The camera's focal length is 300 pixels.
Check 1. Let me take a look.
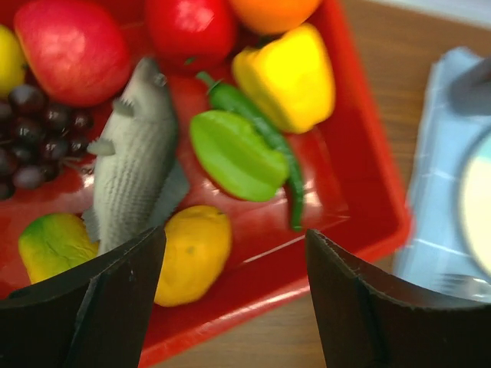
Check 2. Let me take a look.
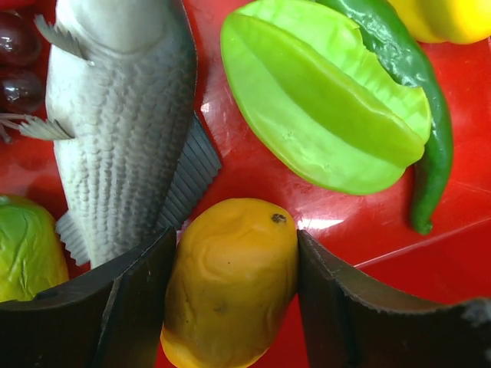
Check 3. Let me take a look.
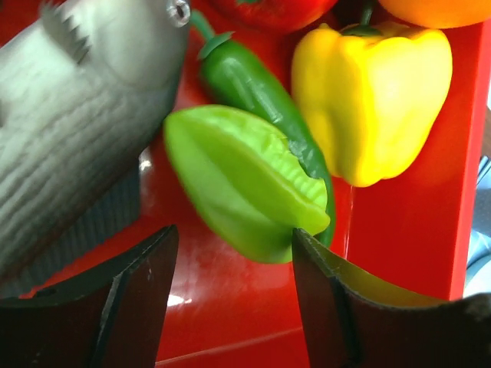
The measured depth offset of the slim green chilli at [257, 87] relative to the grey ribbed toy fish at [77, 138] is 3.6 centimeters.
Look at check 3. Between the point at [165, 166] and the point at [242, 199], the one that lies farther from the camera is the point at [165, 166].
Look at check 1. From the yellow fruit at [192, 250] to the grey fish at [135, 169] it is 7.9 centimeters.
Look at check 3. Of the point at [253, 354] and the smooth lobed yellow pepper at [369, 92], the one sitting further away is the point at [253, 354].
